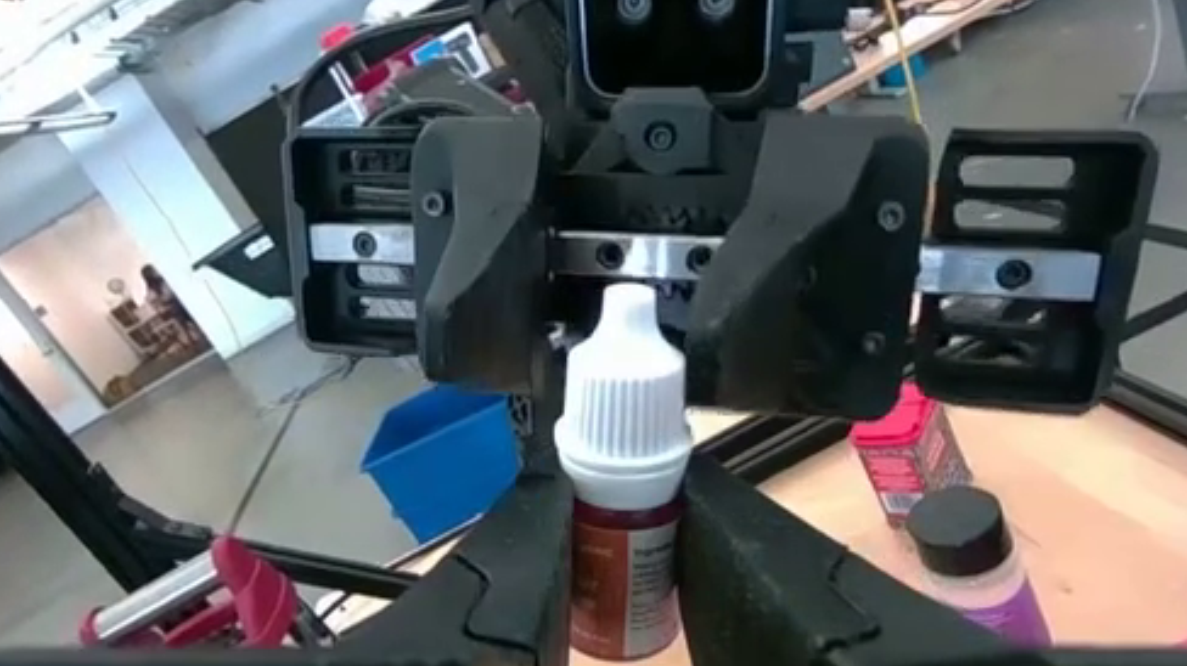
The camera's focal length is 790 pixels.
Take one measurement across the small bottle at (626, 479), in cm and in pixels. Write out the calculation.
True size ≈ 5.0 cm
Edge pixels: (610, 285), (641, 656)
Size in the image = √((641 − 610)² + (656 − 285)²) = 372 px
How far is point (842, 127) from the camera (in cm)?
14.4
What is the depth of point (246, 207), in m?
5.13
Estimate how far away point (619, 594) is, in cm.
10.1
